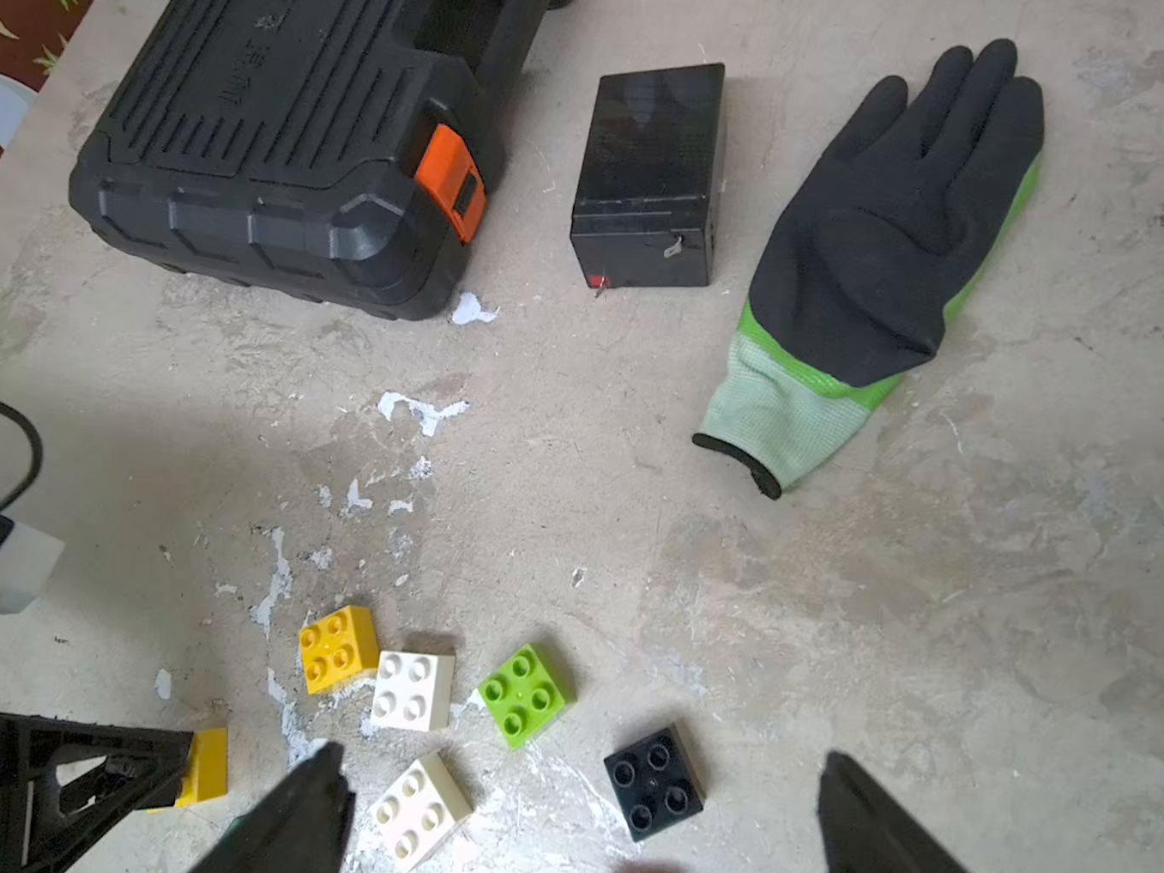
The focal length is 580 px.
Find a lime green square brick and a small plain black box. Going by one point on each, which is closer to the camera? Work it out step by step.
Lime green square brick: at (526, 699), depth ~ 26.4 cm
Small plain black box: at (652, 169), depth ~ 29.4 cm
Compare the depths: 26.4 < 29.4
Closer: lime green square brick
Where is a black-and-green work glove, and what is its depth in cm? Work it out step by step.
Pixel: (897, 215)
Edges: (749, 467), (1002, 40)
Span in pixels = sqrt((1002 - 749)**2 + (467 - 40)**2) = 496 px
Actual span ~ 24.4 cm
Depth = focal length * actual span / span in pixels = 580 * 24.4 / 496 = 28.5 cm
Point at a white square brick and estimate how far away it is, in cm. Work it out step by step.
Pixel: (412, 681)
Edges: (374, 688), (451, 694)
Span in pixels = sqrt((451 - 374)**2 + (694 - 688)**2) = 77 px
Actual span ~ 3.7 cm
Depth = focal length * actual span / span in pixels = 580 * 3.7 / 77 = 27.9 cm
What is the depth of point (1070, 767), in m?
0.222
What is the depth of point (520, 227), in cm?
36.7
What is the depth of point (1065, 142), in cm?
29.2
